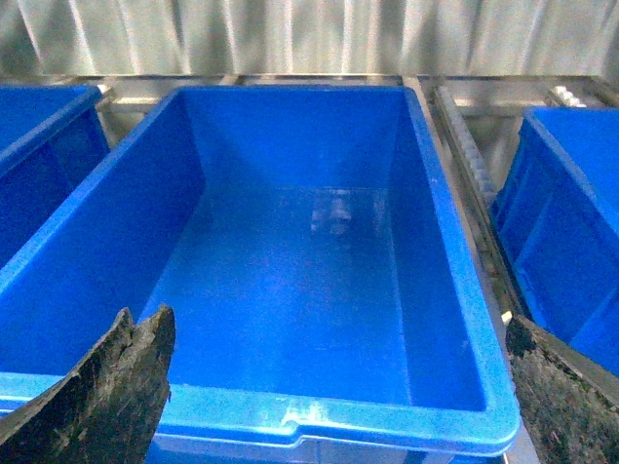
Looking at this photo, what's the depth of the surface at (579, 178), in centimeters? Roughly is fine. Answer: The camera is 40 cm from the surface at (579, 178).
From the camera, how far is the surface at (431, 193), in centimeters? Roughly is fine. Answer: 38 cm, roughly.
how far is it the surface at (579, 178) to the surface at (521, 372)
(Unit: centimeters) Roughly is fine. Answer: Somewhere around 40 cm.
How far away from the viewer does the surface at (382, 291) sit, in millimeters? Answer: About 495 mm from the camera.
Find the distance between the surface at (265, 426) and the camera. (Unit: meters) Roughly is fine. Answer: Around 0.19 m.
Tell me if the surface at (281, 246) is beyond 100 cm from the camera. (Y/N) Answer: N
